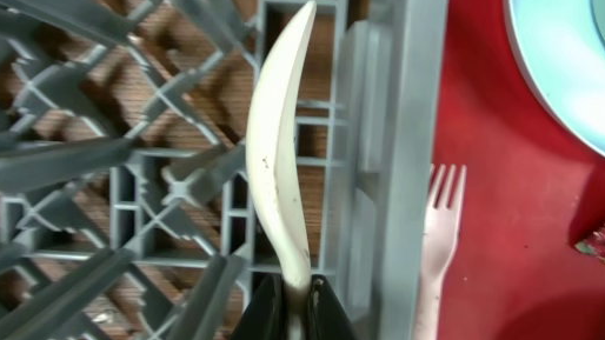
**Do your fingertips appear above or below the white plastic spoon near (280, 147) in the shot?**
below

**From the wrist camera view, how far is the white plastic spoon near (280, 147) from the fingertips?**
approximately 3.7 centimetres

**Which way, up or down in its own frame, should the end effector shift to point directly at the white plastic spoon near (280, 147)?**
up

